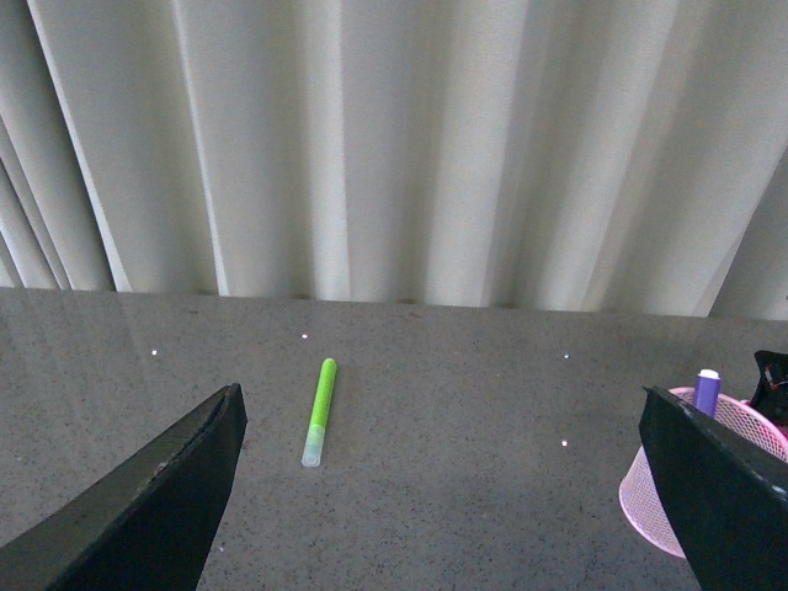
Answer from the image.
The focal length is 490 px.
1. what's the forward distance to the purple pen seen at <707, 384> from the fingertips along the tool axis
21.3 centimeters
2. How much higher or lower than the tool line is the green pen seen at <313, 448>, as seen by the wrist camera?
down by 26.1 centimeters
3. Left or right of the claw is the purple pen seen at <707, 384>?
right
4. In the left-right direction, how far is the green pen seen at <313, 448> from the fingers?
left by 8.0 centimeters
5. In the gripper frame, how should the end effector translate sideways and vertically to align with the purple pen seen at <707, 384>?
right by 23.1 centimeters; down by 17.1 centimeters
